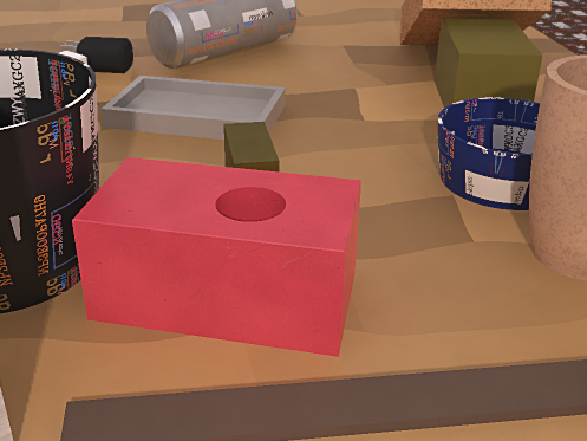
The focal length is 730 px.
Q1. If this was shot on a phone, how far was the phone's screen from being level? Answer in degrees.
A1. 59

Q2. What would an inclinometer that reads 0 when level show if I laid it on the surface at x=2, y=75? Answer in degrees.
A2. 86

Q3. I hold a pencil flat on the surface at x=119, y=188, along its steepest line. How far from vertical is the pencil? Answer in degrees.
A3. 90

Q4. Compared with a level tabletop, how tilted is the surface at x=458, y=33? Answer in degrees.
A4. 0

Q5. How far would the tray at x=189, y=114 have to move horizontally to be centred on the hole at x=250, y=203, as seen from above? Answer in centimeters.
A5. 22.4

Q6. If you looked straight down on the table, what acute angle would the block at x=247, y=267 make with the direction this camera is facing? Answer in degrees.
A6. 80

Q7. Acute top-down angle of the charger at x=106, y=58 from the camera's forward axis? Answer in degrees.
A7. 83

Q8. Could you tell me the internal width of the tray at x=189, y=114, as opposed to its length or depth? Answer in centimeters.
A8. 5.9

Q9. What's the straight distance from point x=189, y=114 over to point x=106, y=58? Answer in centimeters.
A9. 13.9

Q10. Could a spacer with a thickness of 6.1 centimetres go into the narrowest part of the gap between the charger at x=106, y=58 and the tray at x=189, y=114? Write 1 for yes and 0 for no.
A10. 0

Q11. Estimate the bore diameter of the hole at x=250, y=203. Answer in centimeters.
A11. 3.0

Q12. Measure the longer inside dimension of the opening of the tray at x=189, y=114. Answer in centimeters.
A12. 10.4

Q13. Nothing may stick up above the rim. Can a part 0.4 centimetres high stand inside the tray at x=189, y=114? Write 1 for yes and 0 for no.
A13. 1

